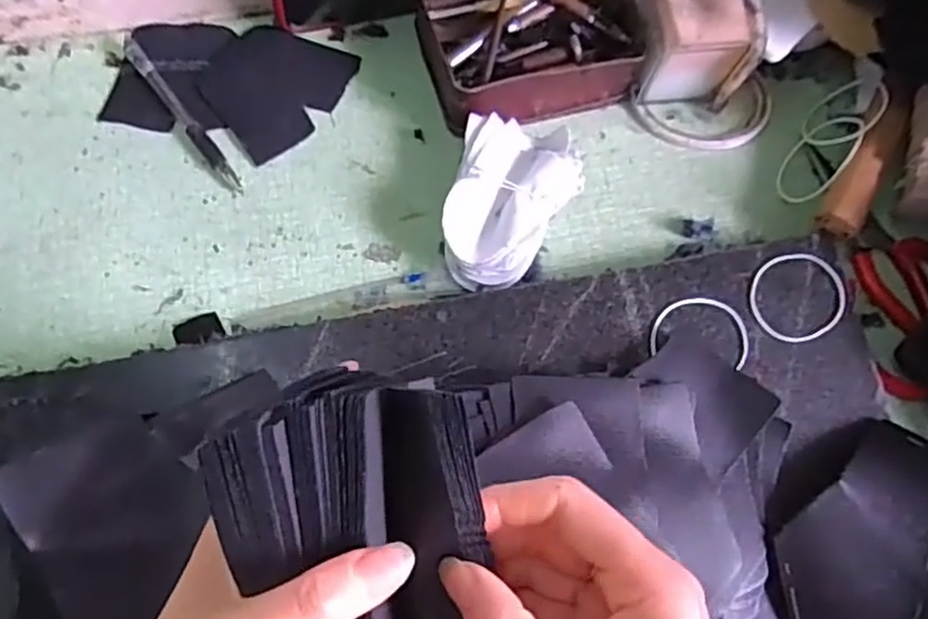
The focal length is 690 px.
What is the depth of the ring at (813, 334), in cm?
40.3
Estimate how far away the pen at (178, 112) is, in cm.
43.2
